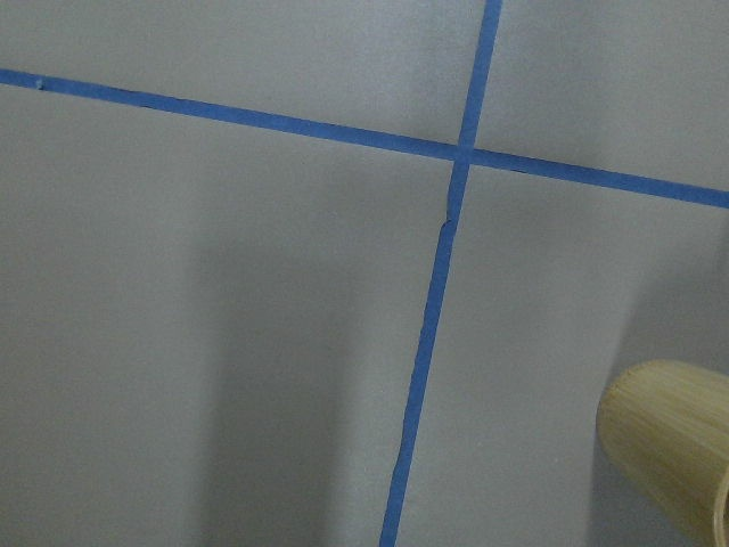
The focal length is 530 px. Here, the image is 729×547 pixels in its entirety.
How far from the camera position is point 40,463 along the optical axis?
360 mm

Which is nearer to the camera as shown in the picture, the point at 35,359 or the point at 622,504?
the point at 622,504

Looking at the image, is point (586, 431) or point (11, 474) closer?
point (586, 431)

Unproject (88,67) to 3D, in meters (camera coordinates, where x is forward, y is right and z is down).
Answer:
(0.352, -0.186, -0.137)

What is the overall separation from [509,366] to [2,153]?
36.8 cm

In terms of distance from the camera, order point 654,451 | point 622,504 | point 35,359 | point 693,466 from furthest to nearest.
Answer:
point 35,359 → point 622,504 → point 654,451 → point 693,466

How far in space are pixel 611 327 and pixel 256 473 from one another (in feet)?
0.811

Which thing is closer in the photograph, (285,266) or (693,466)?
(693,466)

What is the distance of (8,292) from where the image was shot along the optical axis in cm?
35.9

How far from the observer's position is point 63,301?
14.04 inches

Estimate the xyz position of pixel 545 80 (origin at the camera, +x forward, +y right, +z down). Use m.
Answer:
(0.330, 0.112, -0.120)

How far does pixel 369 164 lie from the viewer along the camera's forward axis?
0.340 meters

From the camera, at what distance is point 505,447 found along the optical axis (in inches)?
13.25

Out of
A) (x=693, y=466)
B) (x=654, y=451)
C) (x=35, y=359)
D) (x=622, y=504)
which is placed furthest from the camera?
(x=35, y=359)

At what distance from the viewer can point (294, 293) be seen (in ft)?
1.131

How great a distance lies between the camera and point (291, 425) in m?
0.347

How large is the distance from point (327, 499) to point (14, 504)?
0.219m

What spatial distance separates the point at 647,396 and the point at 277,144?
26.6 cm

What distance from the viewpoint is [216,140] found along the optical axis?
34.7 centimetres

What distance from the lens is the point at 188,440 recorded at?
0.352m

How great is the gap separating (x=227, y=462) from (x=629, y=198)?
1.015ft

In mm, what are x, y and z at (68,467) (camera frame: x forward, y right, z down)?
(359, -203, 134)

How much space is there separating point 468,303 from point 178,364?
196mm
